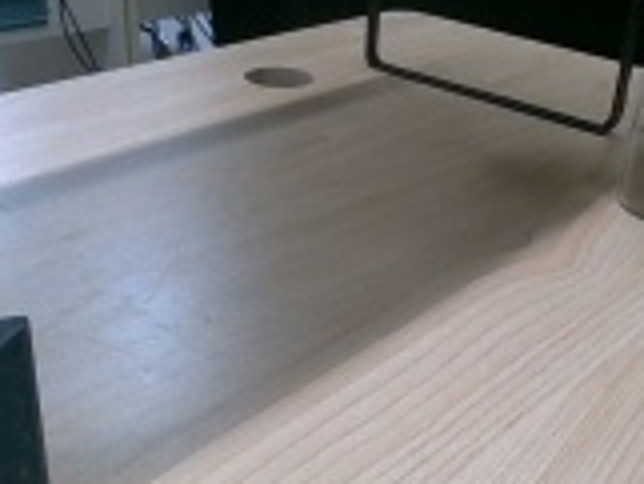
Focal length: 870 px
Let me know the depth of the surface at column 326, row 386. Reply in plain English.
375 millimeters, roughly.
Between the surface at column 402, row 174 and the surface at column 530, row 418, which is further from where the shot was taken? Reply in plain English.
It would be the surface at column 402, row 174.
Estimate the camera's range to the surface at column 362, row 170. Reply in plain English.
Somewhere near 606 millimeters.
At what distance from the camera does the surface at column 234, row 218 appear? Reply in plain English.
That's 526 millimeters.
